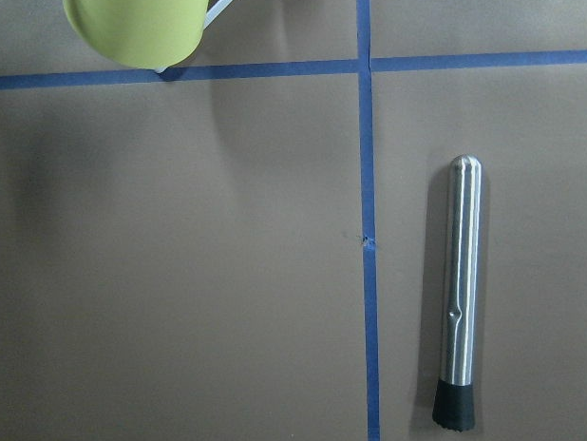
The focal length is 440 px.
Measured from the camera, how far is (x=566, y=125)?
1.100 ft

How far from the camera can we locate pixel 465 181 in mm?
326

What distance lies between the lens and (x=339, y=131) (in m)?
0.336

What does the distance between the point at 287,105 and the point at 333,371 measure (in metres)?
0.213

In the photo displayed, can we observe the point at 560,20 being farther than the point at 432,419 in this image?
No

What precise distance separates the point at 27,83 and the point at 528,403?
1.537ft

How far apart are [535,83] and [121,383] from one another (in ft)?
1.312

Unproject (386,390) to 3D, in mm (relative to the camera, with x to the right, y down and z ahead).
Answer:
(75, 138, 358)

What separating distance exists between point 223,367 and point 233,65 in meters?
0.236

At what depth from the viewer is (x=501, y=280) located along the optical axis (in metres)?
0.348

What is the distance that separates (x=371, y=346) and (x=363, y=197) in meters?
0.120

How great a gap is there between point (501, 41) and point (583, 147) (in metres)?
0.103

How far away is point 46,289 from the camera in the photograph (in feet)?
1.144

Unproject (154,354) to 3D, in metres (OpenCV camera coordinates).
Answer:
(-0.112, 0.107, 0.355)

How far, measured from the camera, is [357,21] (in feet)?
1.074

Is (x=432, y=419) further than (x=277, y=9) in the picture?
Yes

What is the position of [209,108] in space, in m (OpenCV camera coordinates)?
(-0.063, -0.084, 0.334)

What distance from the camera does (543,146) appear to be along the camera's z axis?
33.7 centimetres

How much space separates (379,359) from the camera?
355mm

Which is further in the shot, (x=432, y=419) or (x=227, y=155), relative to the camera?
(x=432, y=419)

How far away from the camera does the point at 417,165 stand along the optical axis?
0.339m
